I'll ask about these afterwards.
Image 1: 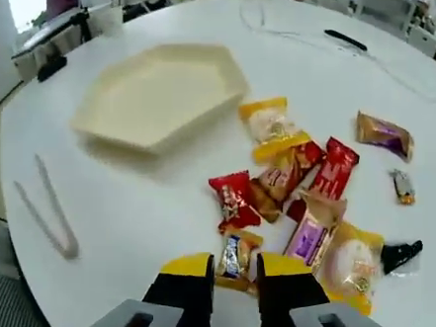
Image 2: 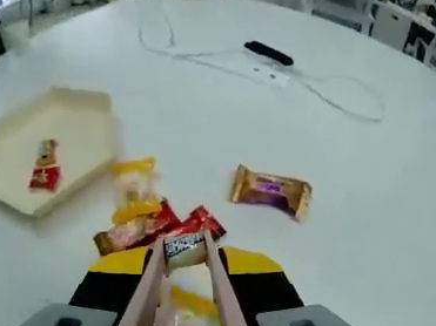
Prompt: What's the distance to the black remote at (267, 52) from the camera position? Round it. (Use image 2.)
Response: 18 inches

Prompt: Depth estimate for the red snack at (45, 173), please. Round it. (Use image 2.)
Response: 9 inches

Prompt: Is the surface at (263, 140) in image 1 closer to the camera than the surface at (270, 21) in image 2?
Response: yes

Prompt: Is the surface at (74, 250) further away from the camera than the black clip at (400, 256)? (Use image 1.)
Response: yes

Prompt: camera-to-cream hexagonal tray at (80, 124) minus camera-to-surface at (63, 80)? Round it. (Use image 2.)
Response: -3 inches

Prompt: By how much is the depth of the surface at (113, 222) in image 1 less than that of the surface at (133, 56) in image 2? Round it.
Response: 12 inches

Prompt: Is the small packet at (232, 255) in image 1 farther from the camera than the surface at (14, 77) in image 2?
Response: no

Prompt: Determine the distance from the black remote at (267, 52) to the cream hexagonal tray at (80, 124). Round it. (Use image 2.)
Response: 15 inches

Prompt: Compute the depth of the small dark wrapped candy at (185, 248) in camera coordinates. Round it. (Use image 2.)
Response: 5 inches

